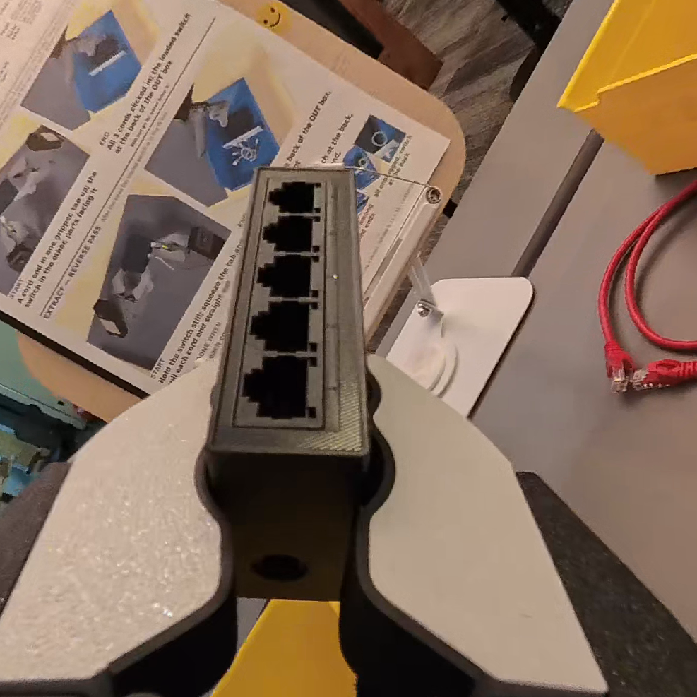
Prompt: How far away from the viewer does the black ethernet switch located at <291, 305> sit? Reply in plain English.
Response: The scene depth at the black ethernet switch located at <291, 305> is 10.3 centimeters.

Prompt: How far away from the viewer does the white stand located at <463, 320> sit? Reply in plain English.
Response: The scene depth at the white stand located at <463, 320> is 57.4 centimeters.

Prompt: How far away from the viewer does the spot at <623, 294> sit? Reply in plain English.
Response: The scene depth at the spot at <623, 294> is 44.3 centimeters.

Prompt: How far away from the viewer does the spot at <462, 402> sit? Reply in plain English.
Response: The scene depth at the spot at <462, 402> is 50.8 centimeters.

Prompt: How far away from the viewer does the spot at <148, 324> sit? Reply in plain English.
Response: The scene depth at the spot at <148, 324> is 41.8 centimeters.

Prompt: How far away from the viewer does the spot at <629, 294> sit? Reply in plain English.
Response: The scene depth at the spot at <629, 294> is 42.6 centimeters.

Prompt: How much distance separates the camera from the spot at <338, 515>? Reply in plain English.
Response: The camera is separated from the spot at <338, 515> by 9.1 centimeters.

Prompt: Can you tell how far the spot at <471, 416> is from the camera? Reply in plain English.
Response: Along the camera's viewing axis, the spot at <471, 416> is 49.8 centimeters out.

